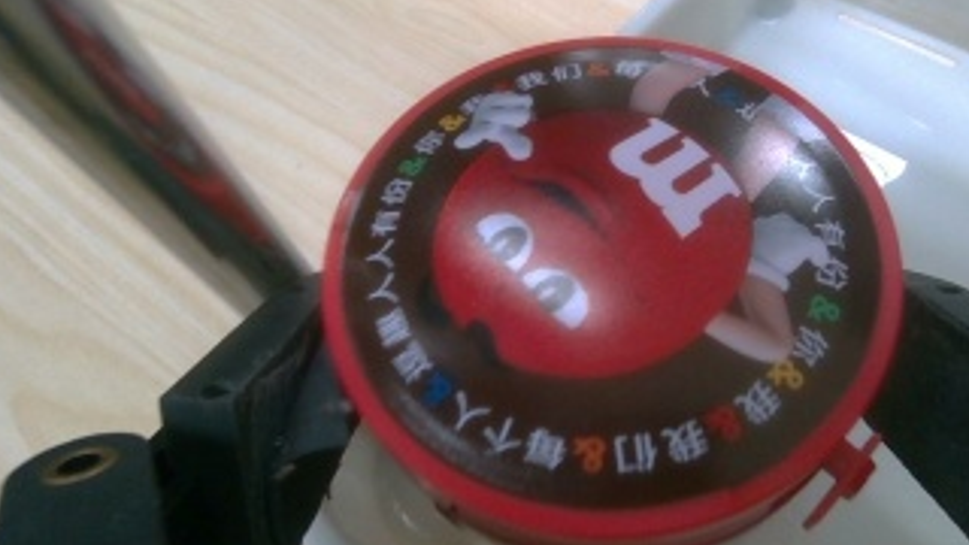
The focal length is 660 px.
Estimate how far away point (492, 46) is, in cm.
24.6
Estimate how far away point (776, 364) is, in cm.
7.1
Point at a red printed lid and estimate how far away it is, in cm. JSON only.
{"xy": [613, 289], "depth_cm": 7.6}
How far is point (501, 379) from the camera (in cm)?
7.2
